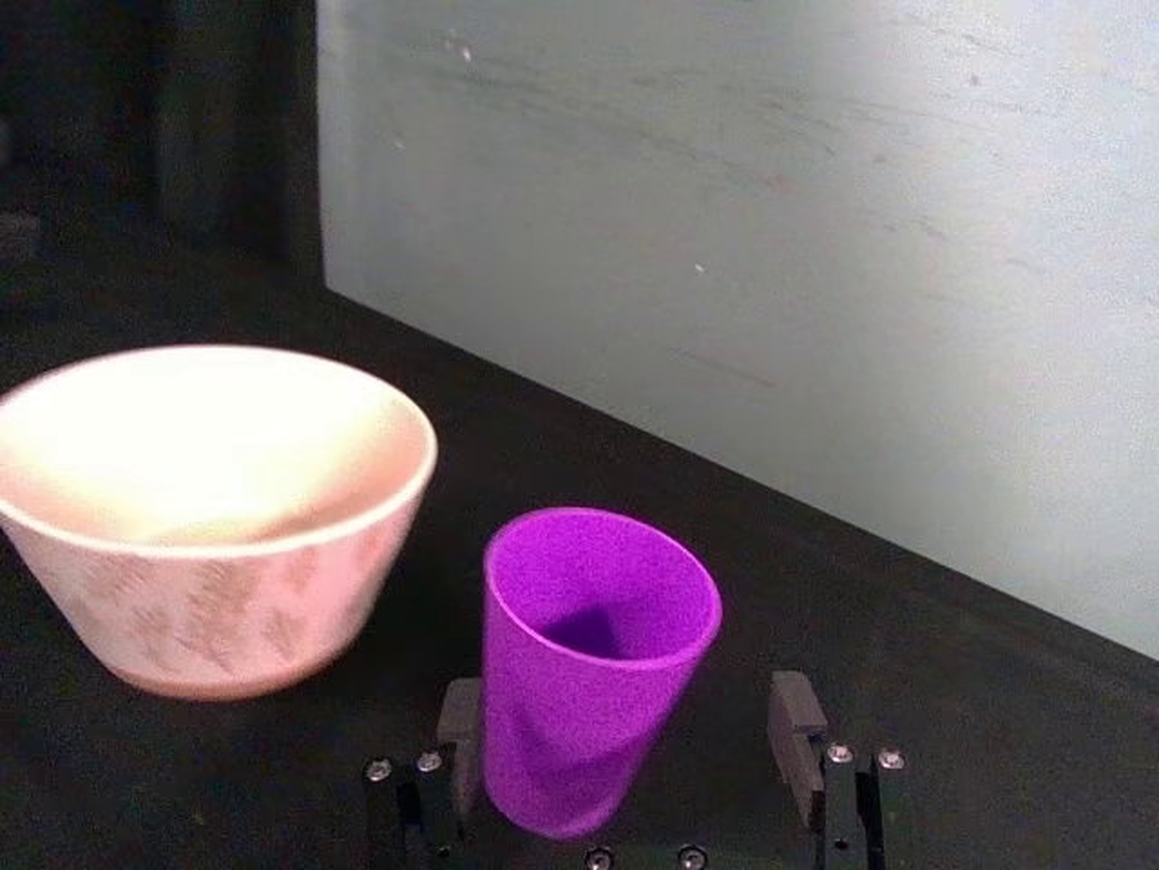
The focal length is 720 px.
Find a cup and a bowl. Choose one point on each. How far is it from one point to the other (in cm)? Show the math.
Cup: at (602, 611), depth ≈ 23.5 cm
Bowl: at (210, 499), depth ≈ 29.2 cm
Difference across the image ≈ 16.2 cm
Depth difference = 29.2 − 23.5 = 5.7 cm
Distance = √(difference across the image² + depth difference²) = √(16.2² + 5.7²) = 17.2 cm
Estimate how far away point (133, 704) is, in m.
0.23
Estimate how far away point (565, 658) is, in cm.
16.8
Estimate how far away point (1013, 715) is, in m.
0.31
